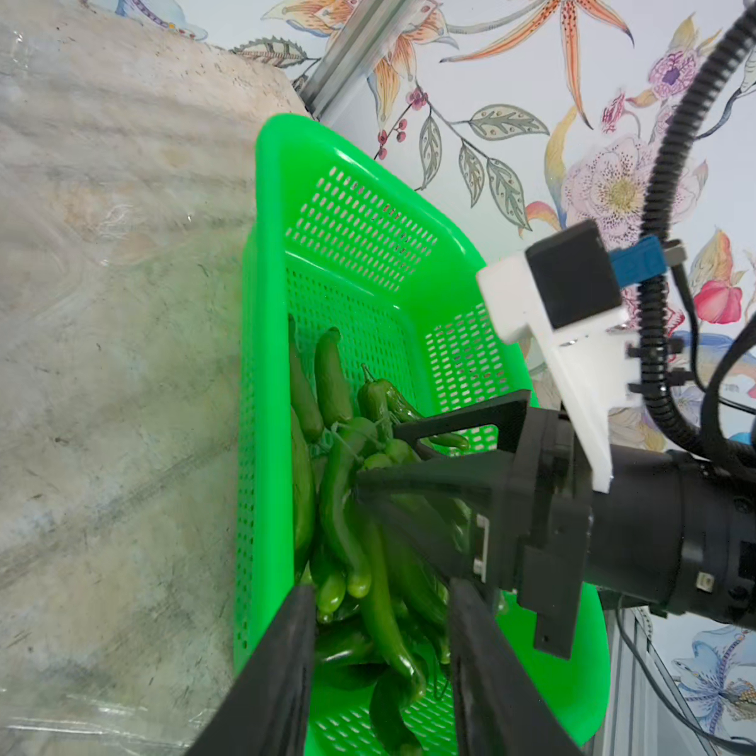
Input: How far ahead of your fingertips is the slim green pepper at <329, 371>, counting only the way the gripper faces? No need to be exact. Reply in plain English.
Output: About 20 cm, forward only.
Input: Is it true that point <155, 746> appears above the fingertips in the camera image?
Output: No.
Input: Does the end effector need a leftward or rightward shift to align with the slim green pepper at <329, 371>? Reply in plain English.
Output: Confirmed: left.
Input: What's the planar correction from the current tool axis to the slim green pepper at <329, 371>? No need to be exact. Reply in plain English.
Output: Move the gripper 4 cm to the left and 5 cm down.
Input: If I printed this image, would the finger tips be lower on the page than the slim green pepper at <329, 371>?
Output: Yes.
